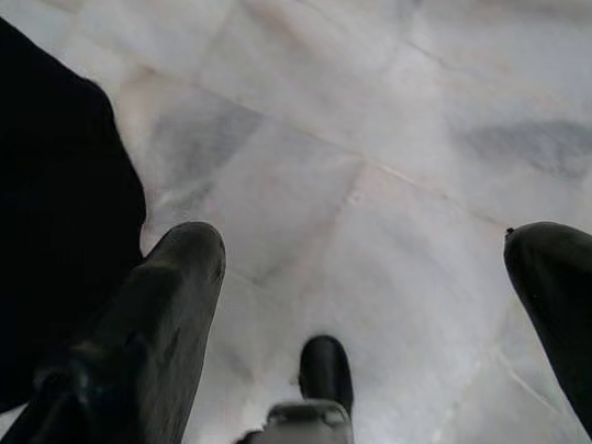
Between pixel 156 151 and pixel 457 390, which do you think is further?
pixel 156 151

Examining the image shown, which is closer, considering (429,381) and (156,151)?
(429,381)

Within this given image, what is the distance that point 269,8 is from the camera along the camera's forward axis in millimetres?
692

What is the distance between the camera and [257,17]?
0.694m

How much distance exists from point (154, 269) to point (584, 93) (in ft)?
2.370

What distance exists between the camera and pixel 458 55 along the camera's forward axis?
2.126ft

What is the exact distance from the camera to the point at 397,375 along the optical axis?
0.610m

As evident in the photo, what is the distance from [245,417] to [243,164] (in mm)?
366

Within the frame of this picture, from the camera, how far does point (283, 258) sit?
2.153 feet

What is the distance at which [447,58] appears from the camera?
2.131 feet

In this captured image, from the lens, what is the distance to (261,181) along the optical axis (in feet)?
2.223

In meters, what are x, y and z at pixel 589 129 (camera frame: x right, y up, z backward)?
(0.415, 0.132, -0.619)

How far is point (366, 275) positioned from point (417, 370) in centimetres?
14.3

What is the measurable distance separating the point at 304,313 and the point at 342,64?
37.8 cm

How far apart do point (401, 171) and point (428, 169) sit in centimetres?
3.9

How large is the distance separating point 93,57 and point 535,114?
2.357ft

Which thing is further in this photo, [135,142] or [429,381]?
[135,142]

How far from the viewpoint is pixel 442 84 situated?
649 millimetres

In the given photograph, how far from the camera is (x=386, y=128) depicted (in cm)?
65.6

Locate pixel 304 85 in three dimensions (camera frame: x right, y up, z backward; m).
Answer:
(0.013, 0.212, -0.676)

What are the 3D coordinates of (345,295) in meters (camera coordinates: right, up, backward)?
(0.069, -0.103, -0.629)
